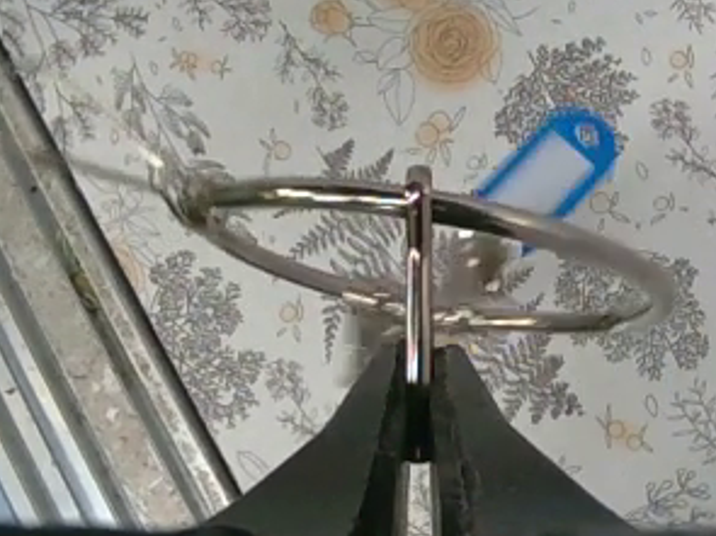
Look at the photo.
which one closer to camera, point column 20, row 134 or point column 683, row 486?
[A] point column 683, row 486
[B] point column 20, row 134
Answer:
A
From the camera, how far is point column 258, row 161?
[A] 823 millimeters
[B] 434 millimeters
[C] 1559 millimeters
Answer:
B
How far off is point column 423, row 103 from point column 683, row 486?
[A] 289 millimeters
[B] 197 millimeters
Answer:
B
